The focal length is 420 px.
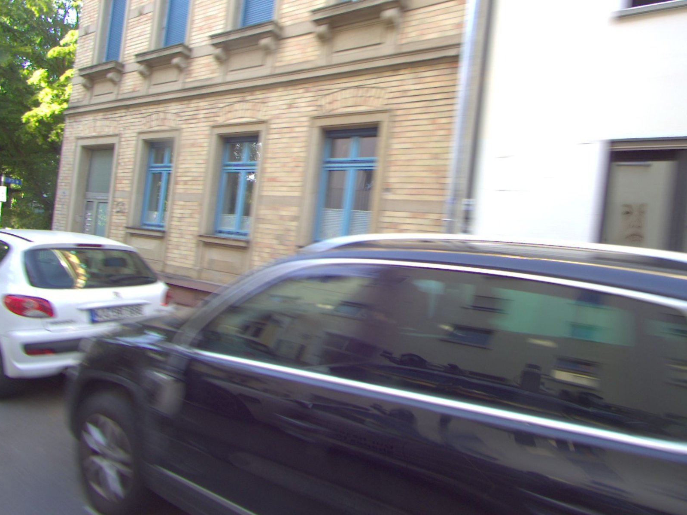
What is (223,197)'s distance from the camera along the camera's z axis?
318 inches

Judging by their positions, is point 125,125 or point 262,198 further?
point 125,125

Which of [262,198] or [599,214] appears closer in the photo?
[599,214]

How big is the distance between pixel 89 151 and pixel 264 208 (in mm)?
6370

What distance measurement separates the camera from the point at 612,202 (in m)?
4.49

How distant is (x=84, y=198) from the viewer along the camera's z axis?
10.8 meters

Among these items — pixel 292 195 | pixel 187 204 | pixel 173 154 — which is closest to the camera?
pixel 292 195

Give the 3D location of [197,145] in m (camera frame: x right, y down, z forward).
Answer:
(-2.75, -2.04, 8.21)

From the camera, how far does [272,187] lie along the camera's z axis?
7.06 m

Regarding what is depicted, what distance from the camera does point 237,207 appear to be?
7.77 meters

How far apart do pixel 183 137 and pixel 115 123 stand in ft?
8.07

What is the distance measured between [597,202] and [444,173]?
179cm

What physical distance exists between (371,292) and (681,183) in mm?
4208

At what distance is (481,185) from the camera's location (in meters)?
5.14

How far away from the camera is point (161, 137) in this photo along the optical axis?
8.82 metres

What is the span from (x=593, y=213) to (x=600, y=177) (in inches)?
14.6

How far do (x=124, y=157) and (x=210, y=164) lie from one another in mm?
2815

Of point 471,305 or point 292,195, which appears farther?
point 292,195

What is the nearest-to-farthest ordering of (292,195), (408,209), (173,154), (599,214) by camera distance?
(599,214), (408,209), (292,195), (173,154)

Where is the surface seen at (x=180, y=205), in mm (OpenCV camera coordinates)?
(-3114, -959, 8345)

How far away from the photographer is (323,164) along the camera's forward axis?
6741 millimetres

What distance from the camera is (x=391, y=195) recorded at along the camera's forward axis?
5.80 metres

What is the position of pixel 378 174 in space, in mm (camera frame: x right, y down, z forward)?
(502, -1117, 5908)
